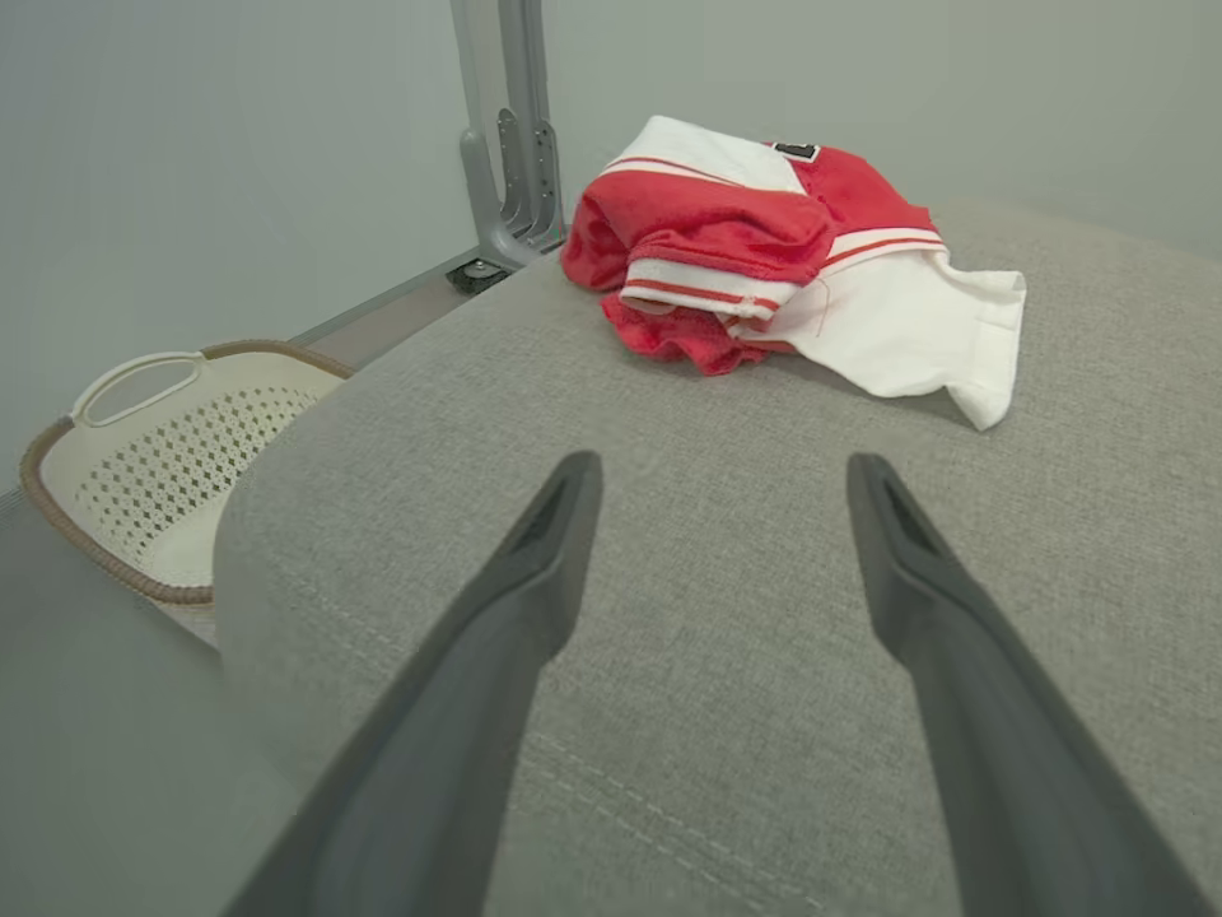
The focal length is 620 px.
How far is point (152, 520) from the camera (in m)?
0.591
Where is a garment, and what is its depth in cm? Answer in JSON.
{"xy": [758, 233], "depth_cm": 24.6}
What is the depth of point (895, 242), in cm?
31.5
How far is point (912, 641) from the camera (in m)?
0.080
